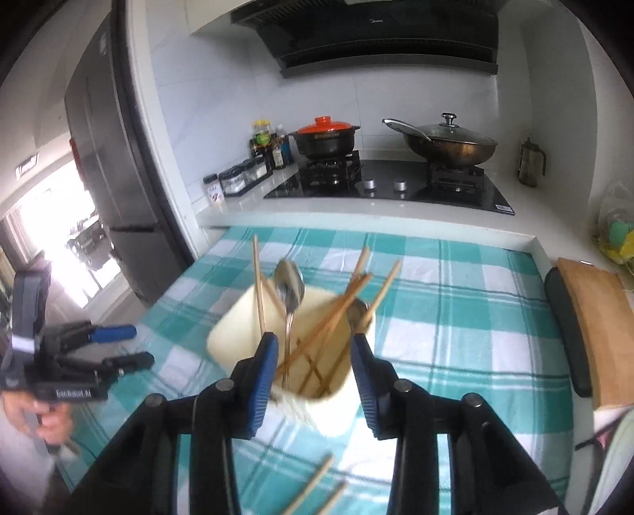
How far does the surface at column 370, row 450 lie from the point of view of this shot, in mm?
Estimated at 230 millimetres.
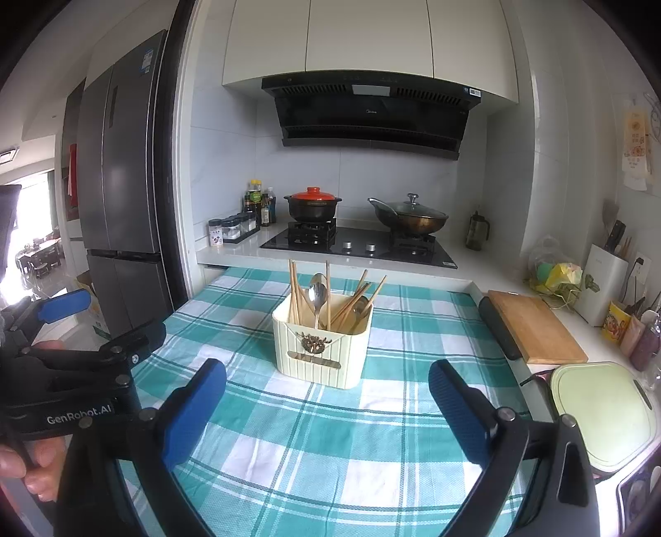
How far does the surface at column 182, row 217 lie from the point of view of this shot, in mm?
Estimated at 801 millimetres.
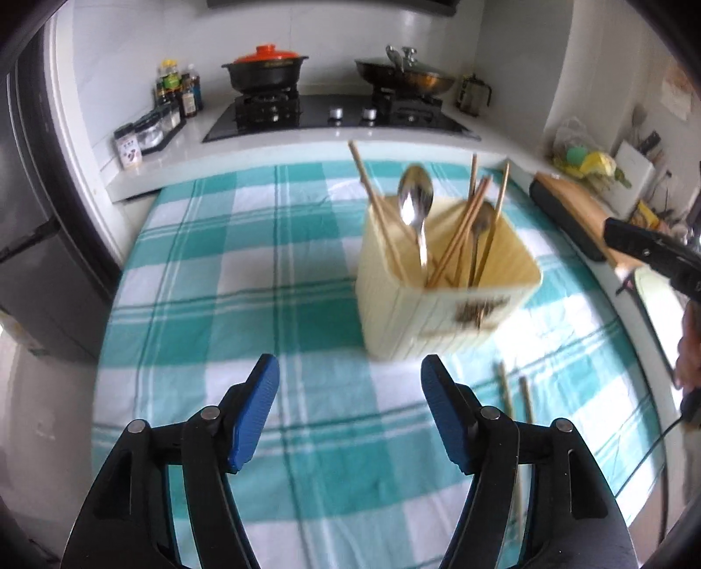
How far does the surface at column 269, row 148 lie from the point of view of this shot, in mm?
Estimated at 482 millimetres.
